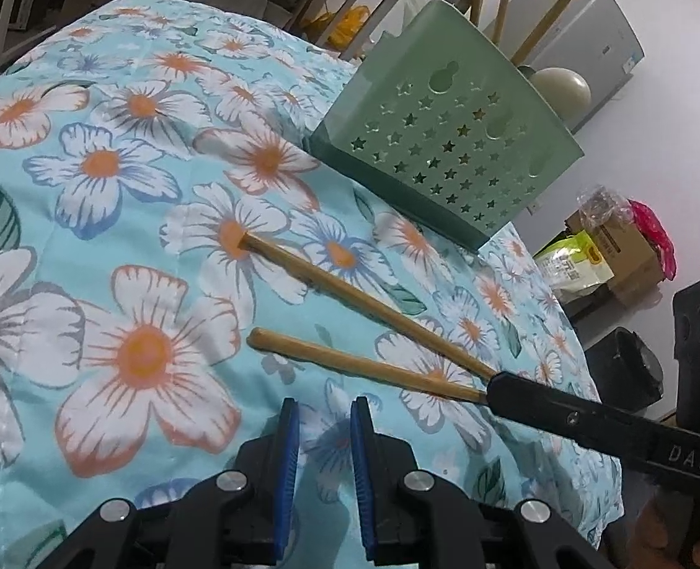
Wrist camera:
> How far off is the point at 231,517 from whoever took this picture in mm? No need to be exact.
Close to 65 millimetres.
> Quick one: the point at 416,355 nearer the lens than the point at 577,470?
yes
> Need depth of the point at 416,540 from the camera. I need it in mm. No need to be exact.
Estimated at 62 millimetres.
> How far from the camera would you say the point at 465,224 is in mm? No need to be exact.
About 310 millimetres from the camera.
